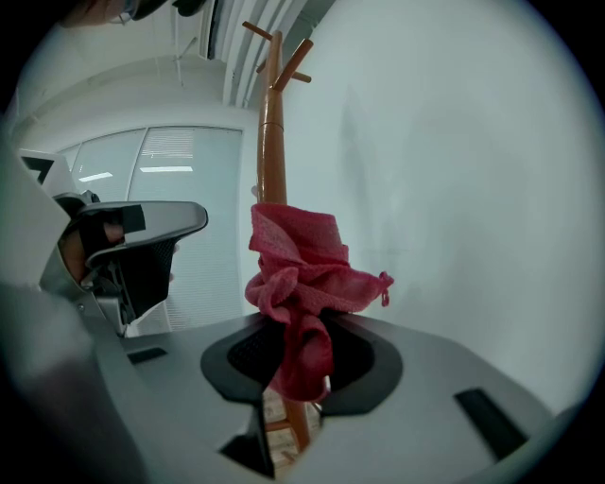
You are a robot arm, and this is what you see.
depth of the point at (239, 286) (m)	1.132
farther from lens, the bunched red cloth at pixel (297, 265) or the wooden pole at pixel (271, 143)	wooden pole
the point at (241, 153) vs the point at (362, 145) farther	point at (241, 153)
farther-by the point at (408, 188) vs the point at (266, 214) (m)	0.151
